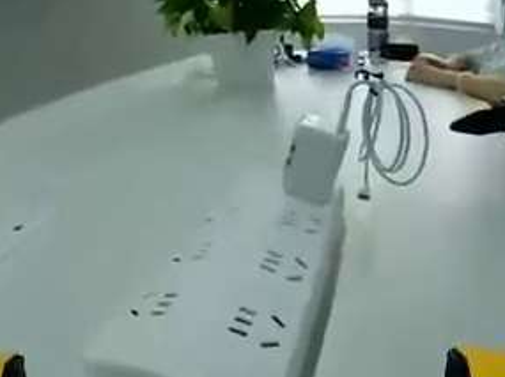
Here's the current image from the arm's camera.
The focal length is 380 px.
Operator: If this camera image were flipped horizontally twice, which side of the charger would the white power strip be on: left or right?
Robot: Left.
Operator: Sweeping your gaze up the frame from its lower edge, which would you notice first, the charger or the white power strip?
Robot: The white power strip.
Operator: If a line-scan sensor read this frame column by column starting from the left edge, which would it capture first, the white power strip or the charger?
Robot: The white power strip.
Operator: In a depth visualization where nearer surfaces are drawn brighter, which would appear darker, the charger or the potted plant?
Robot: The potted plant.
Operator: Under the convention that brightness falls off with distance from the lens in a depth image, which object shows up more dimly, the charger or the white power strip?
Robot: The charger.
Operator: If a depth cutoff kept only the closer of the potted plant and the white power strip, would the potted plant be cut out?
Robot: Yes.
